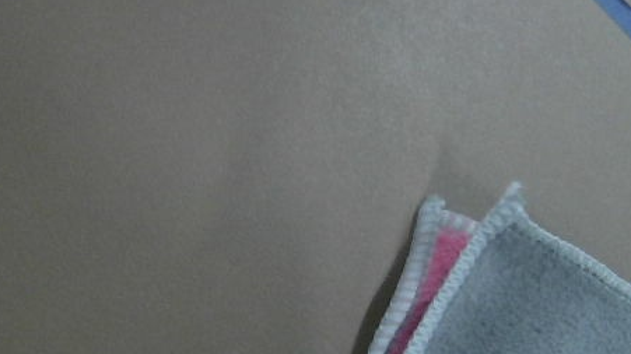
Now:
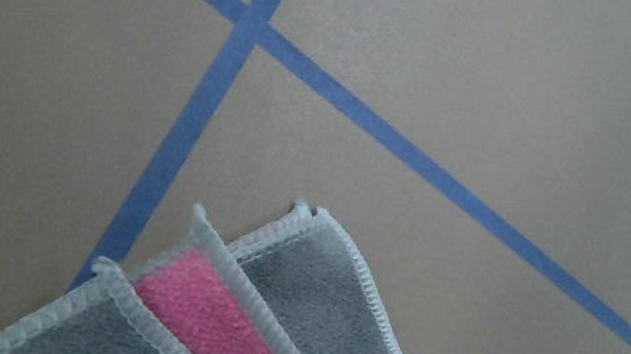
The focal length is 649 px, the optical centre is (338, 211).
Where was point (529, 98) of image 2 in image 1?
out of view
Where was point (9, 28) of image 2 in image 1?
[619, 198]
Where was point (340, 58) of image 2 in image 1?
out of view
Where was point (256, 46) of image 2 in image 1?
out of view
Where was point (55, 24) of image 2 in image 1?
out of view
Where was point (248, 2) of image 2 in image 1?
out of view
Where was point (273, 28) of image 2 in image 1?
out of view
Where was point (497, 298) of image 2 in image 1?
out of view
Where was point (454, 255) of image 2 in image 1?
out of view
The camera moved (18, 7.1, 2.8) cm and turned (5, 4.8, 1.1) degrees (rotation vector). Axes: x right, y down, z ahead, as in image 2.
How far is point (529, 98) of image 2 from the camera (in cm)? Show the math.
In image 1: out of view, so can't triangulate
Estimated depth ≈ 33.0 cm
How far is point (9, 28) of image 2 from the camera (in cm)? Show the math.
In image 1: (619, 198)
Lens distortion: small
With the camera's turn undone = (619, 198) rotated by (-5, -4.8, -1.1) degrees = (557, 250)
Parallax in x = 557 − 9 = 548 px
Pixels from centre = 557 − 338 = 219 px
Depth = (focal length × move right − pixels from centre × move ahead) ÷ parallax = (649 × 18 − 219 × 2.8) ÷ 548 = (11682 − 613.2) ÷ 548 = 11068.8 ÷ 548 = 20.2 cm
